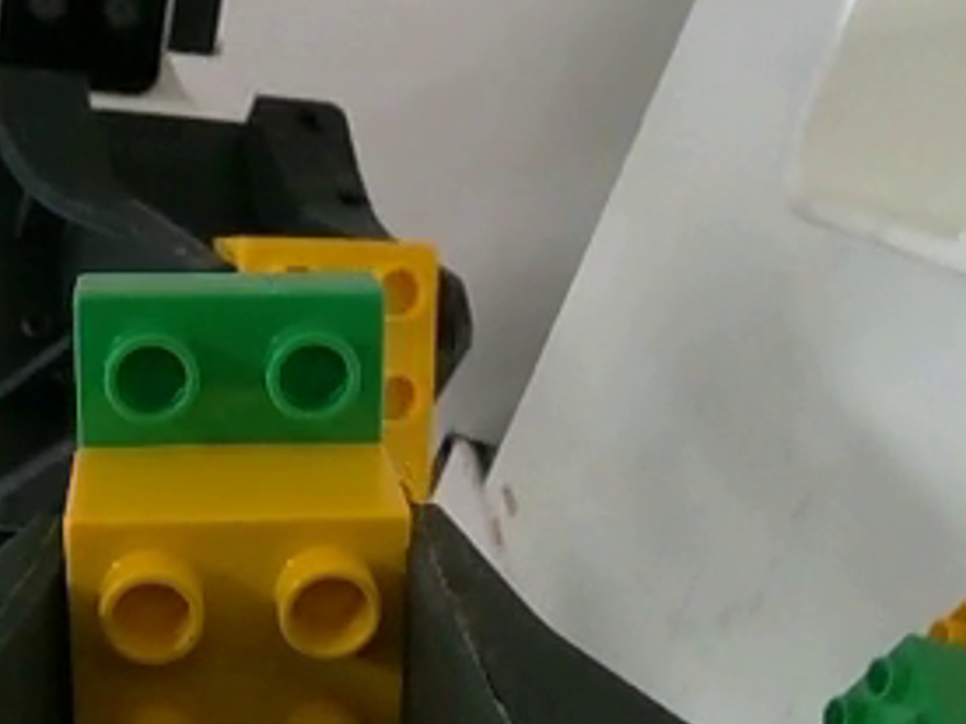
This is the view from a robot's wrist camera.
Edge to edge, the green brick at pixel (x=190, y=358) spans 1.7 cm.
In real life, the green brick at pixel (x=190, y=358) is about 3.0 cm long.
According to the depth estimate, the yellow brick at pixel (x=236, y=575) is 12.4 cm from the camera.
